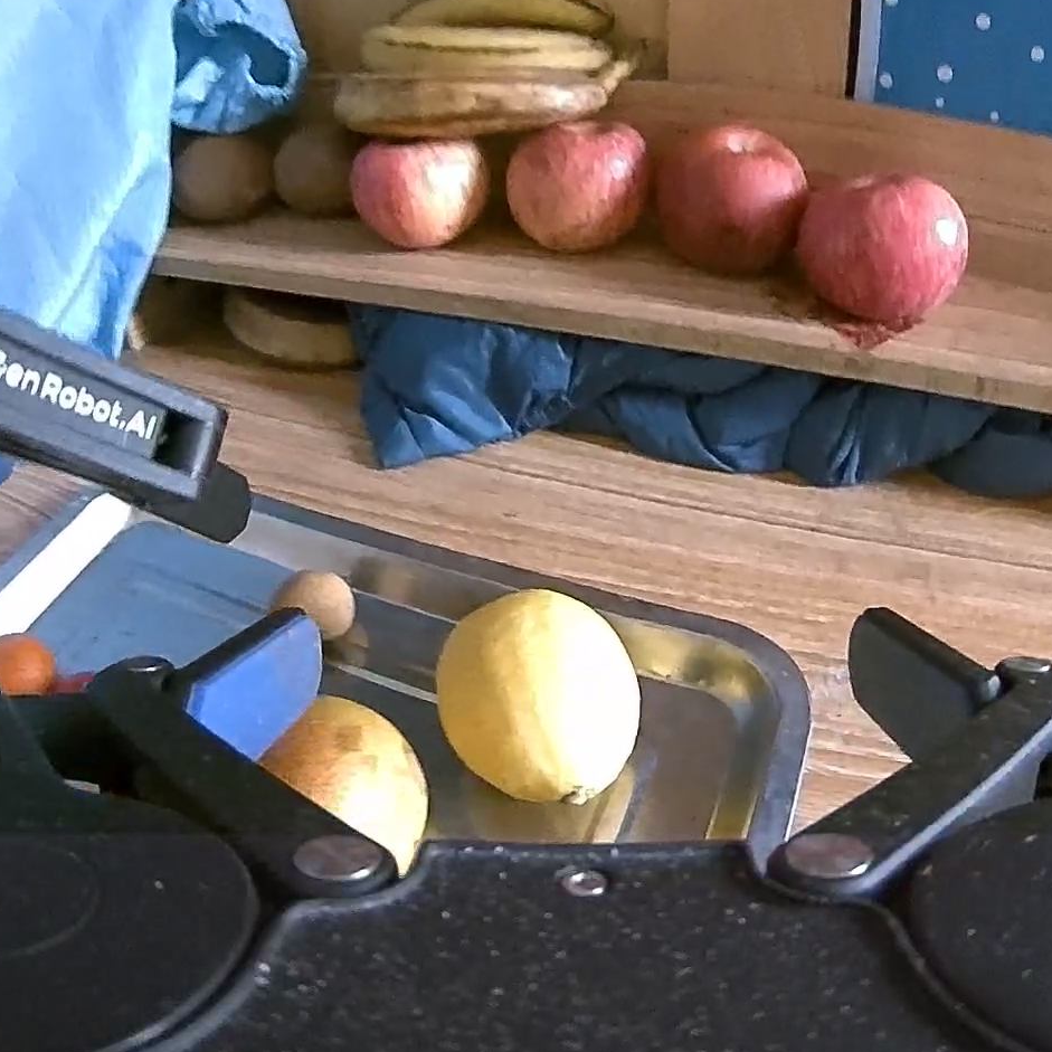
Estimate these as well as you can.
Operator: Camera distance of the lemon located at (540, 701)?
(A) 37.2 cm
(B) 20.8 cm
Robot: B
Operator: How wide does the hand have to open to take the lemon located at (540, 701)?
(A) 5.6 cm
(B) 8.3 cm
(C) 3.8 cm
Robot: A
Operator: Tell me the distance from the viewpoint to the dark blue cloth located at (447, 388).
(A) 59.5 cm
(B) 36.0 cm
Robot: B
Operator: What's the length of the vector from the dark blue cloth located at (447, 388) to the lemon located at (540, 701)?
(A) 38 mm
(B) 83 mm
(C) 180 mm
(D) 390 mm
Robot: C
